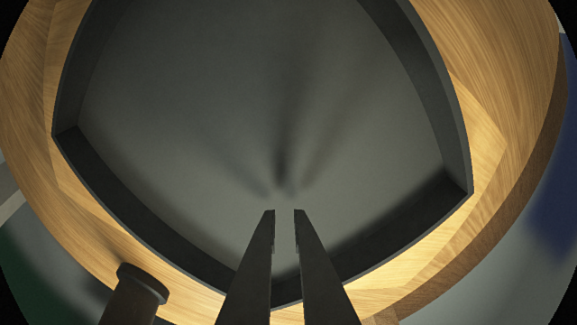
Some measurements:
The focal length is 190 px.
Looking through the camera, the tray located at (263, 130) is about 10.0 centimetres away.
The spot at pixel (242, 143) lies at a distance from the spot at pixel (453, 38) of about 16.0 centimetres.
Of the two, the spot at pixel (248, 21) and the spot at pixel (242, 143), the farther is the spot at pixel (242, 143).
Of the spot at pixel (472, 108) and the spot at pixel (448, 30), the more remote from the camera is the spot at pixel (472, 108).
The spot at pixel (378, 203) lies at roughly 12.4 centimetres from the camera.
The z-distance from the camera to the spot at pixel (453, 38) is 7.5 centimetres.
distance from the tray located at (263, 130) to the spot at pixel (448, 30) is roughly 14.3 centimetres
